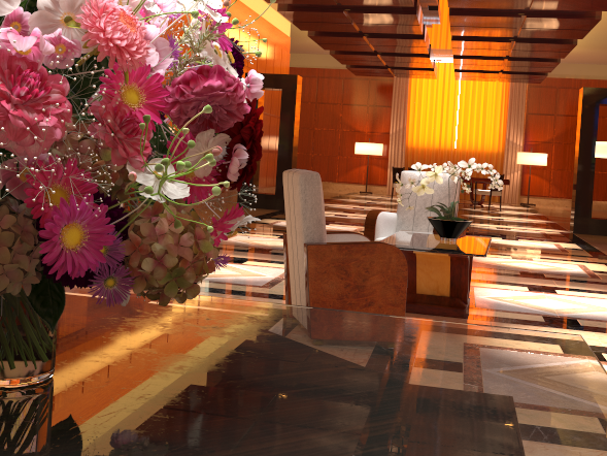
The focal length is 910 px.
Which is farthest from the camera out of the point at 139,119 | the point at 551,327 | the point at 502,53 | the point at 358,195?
the point at 358,195

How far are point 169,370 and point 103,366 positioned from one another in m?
0.09

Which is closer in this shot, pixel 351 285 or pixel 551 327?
pixel 351 285

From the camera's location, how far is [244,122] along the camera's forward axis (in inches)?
42.3

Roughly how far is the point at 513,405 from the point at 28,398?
0.62 metres

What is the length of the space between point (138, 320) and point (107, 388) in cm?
45

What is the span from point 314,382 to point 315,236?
3.77 metres

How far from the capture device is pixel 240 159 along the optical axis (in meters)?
1.07

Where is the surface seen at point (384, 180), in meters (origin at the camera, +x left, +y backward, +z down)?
(-2.46, -28.01, -1.47)

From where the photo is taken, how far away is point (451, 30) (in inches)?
603

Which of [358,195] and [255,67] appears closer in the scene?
[255,67]

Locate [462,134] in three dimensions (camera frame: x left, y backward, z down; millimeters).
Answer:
(-4711, -27491, -2794)

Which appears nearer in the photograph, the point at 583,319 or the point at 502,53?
the point at 583,319

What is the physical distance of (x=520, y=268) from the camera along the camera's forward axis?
9841 mm

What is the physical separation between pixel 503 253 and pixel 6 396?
35.3ft

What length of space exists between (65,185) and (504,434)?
58 cm

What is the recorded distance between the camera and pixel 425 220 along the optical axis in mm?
8296

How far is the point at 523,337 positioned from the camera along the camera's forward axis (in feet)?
5.62

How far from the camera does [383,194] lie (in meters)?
27.8

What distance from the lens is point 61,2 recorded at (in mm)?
937

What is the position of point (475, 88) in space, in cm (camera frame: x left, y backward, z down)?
(-508, -2725, -415)

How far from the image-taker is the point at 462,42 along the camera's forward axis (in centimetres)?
1682

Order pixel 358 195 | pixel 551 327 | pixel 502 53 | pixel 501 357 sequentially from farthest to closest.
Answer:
pixel 358 195, pixel 502 53, pixel 551 327, pixel 501 357
